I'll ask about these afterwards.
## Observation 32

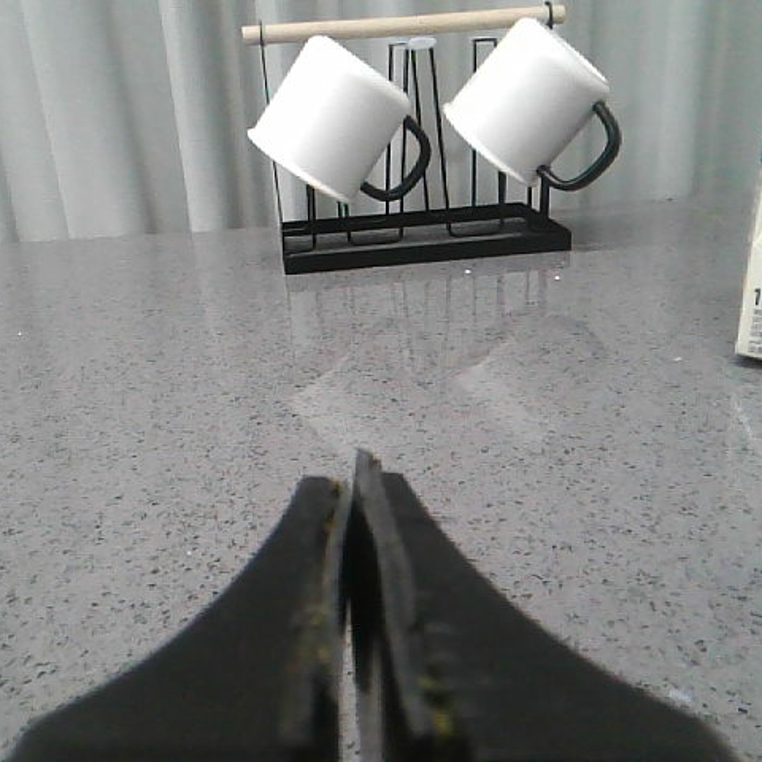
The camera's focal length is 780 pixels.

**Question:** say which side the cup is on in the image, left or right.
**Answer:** right

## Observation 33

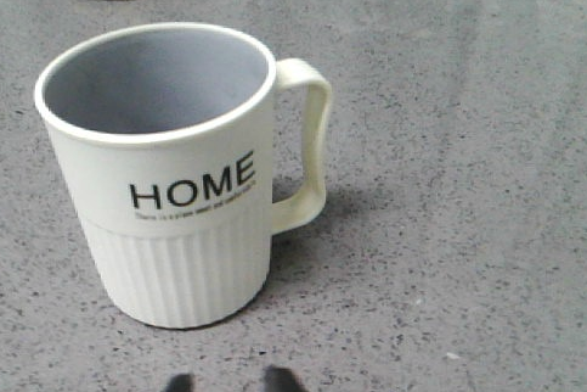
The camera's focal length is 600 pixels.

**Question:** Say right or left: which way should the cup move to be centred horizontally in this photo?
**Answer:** right

